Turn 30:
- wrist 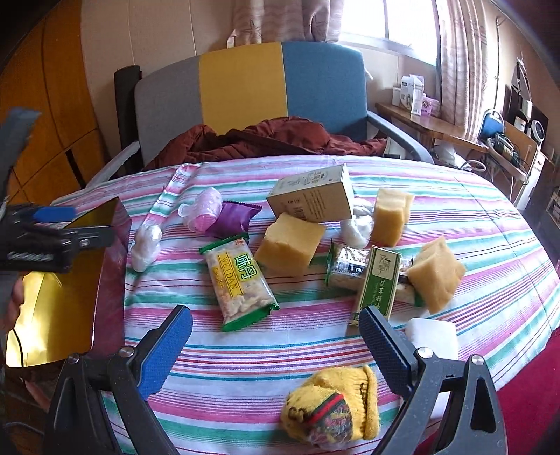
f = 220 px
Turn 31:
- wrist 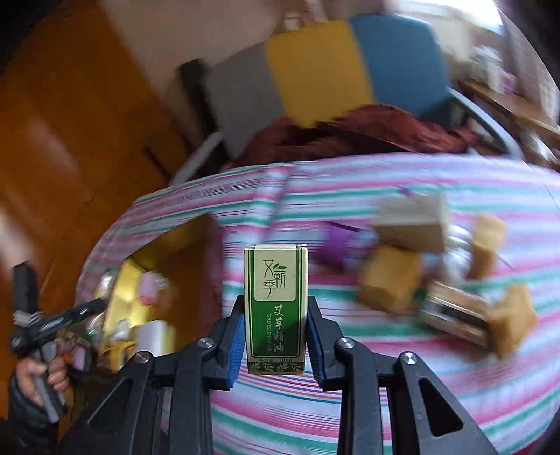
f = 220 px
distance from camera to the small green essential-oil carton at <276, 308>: 10.2 centimetres
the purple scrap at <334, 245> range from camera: 26.2 centimetres
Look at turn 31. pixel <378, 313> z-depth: 21.4 centimetres
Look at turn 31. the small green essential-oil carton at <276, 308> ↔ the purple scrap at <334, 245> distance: 17.9 centimetres
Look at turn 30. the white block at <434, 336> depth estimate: 14.3 centimetres
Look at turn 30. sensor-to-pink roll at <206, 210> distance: 26.8 centimetres
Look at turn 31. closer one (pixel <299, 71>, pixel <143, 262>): pixel <143, 262>
